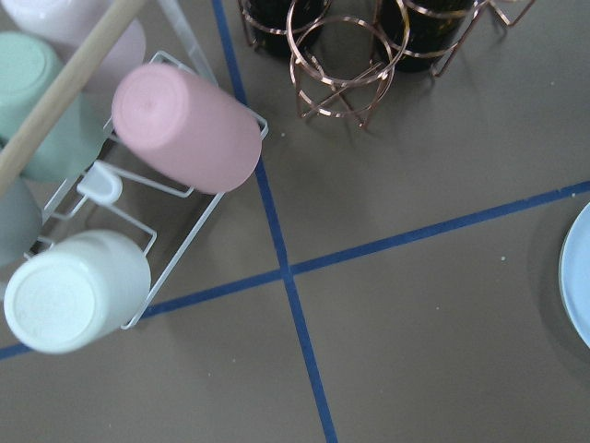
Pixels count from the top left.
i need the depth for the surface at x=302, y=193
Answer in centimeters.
Roughly 40.8 centimeters from the viewpoint.
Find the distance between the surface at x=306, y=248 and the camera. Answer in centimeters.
Its depth is about 40.2 centimeters.
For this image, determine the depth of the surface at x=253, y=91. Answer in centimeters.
42.0 centimeters from the camera.
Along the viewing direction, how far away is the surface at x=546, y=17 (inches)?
16.6 inches.
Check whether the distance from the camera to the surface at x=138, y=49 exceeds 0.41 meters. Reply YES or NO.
NO
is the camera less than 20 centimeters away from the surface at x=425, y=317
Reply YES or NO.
NO
